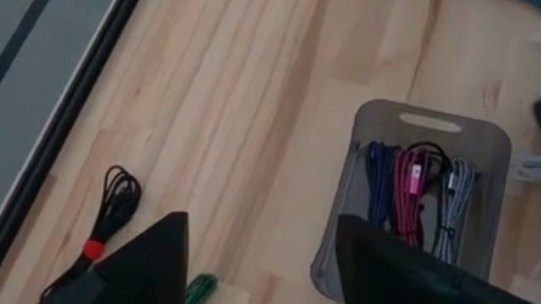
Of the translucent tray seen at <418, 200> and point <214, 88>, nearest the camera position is the translucent tray seen at <418, 200>.
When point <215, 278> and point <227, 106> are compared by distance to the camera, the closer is point <215, 278>.
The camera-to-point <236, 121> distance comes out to 57 centimeters.
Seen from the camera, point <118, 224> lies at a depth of 52 centimeters.
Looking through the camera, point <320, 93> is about 57 centimeters away.
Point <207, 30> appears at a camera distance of 63 centimeters.
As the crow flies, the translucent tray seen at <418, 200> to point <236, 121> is 23 centimeters.
